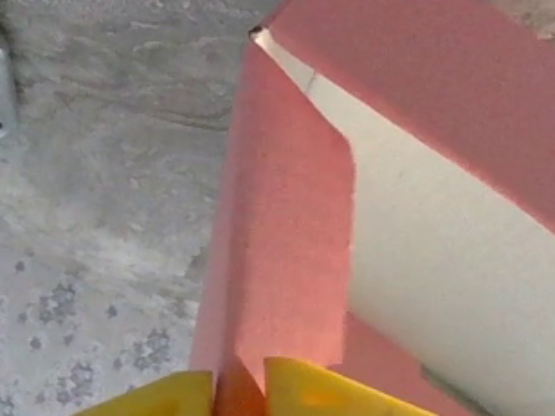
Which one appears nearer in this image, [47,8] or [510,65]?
[510,65]

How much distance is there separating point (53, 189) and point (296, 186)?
292mm

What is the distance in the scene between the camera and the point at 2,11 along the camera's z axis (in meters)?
0.20

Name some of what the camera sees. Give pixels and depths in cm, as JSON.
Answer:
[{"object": "long pink wall", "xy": [552, 153], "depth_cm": 12.3}]

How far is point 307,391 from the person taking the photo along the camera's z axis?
0.281 ft

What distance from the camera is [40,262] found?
75.8 cm

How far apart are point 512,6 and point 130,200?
255 millimetres

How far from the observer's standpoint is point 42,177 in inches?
14.77

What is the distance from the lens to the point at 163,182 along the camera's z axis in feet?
0.96

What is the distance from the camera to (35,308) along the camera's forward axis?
767mm

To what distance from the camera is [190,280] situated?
467 mm

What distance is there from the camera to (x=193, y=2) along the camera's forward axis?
0.16 m

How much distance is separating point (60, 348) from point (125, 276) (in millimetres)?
233

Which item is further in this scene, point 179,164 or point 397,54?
point 179,164

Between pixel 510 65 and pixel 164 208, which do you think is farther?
pixel 164 208

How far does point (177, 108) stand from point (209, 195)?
71mm

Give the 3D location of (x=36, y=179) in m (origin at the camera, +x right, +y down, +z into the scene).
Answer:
(-0.135, -0.016, 0.386)

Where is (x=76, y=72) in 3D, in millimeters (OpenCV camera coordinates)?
(-65, -44, 221)
